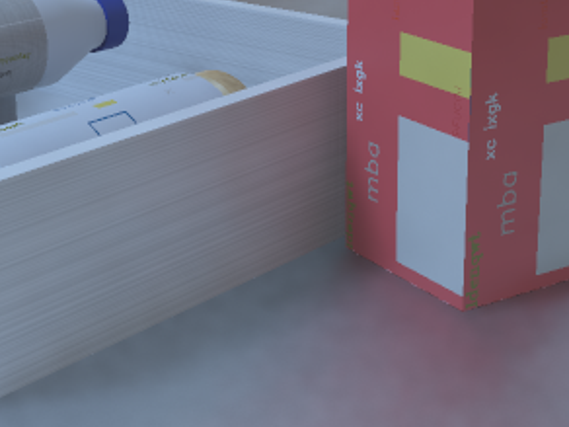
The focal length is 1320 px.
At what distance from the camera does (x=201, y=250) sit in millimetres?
502

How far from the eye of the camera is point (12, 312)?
435 mm

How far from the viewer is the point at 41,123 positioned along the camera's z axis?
1.662ft

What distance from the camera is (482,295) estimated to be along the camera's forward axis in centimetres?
50.4

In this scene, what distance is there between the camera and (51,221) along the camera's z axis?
0.44 metres

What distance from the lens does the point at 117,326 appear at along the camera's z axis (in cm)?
47.6

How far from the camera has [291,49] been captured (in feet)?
2.09

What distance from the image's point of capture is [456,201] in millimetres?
490
